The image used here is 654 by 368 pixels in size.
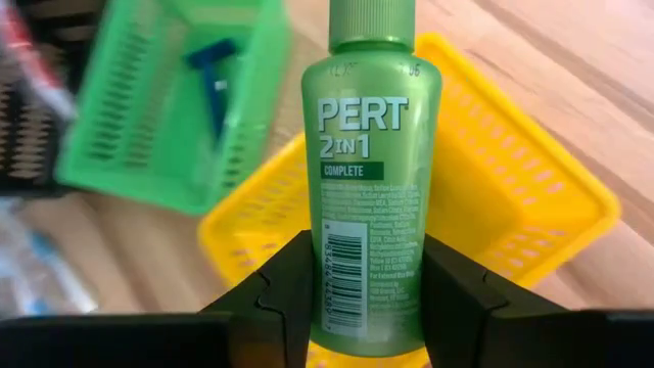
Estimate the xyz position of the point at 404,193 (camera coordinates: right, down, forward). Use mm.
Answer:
(17, 2, 80)

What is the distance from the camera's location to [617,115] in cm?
18.3

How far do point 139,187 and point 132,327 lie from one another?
199 mm

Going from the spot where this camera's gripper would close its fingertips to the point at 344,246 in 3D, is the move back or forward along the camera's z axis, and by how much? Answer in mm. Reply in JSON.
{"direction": "back", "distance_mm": 27}

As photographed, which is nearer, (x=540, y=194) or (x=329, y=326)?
(x=329, y=326)

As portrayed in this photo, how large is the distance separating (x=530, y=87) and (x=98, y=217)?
0.325 m

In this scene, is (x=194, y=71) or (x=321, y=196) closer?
(x=321, y=196)

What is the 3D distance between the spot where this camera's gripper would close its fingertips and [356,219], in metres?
0.030

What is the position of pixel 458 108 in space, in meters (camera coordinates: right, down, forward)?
(0.064, -0.039, 0.169)

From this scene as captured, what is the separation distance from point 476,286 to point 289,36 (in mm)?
225

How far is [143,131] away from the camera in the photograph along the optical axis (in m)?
0.240

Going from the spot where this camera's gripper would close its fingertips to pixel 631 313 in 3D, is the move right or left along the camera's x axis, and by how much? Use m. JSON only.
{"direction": "right", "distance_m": 0.021}

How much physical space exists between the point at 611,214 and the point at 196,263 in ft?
0.772

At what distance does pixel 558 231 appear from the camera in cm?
14.8

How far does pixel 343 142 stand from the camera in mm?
79

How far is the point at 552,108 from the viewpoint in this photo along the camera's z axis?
0.191 m

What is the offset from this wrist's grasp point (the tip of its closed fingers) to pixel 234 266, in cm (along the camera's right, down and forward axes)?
(-6.2, 2.4, 6.2)

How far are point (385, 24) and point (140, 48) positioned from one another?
224mm

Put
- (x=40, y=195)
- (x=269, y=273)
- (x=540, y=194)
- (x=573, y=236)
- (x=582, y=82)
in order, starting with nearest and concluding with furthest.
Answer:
(x=269, y=273) → (x=573, y=236) → (x=540, y=194) → (x=582, y=82) → (x=40, y=195)

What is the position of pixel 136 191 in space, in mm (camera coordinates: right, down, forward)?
(-117, 4, 196)

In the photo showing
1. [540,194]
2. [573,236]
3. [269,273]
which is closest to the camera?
[269,273]

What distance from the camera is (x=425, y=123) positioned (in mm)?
80

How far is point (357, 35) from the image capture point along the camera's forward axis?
79 millimetres

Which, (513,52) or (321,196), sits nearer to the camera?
(321,196)

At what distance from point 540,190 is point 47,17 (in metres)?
0.371

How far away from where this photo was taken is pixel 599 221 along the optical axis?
0.431 ft

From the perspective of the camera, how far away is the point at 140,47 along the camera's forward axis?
0.234 meters
